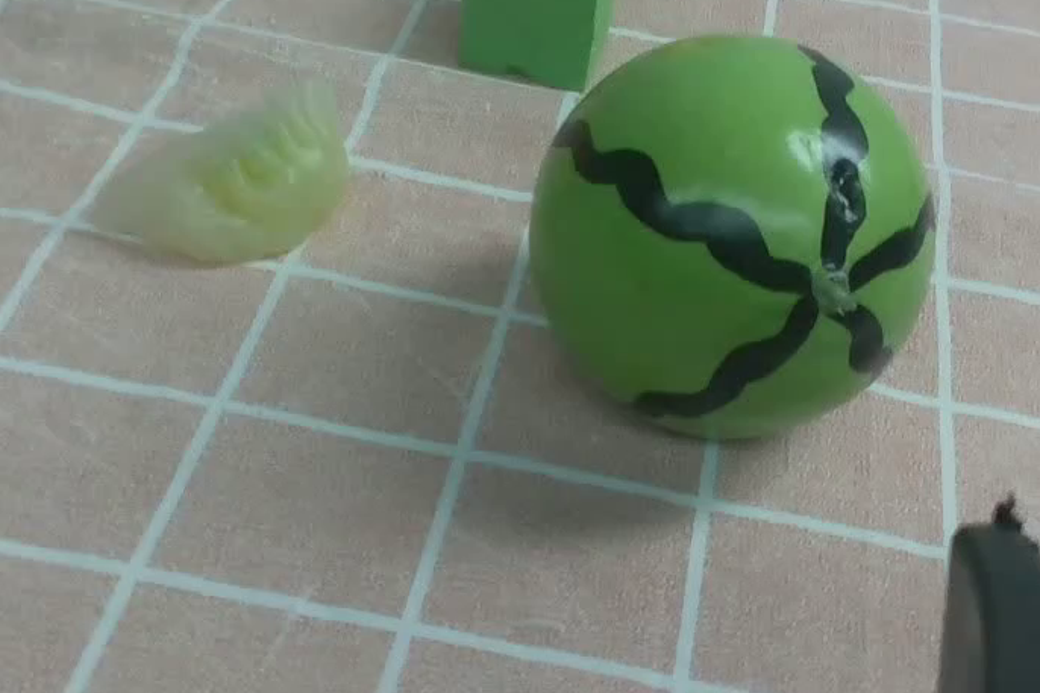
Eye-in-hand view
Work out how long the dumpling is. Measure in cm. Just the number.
5.2
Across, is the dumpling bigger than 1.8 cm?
Yes.
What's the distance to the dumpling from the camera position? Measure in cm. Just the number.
29.2
